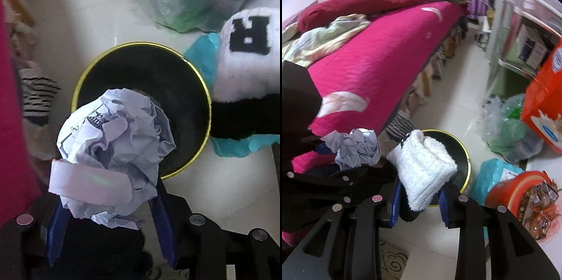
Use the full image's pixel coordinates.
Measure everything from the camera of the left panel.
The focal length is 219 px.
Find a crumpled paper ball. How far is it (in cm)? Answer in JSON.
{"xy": [115, 154], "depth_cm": 8.5}
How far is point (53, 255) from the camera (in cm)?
6.8
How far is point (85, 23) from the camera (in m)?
0.629
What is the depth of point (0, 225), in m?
0.177
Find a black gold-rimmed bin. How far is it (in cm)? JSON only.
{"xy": [186, 97], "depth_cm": 44.2}
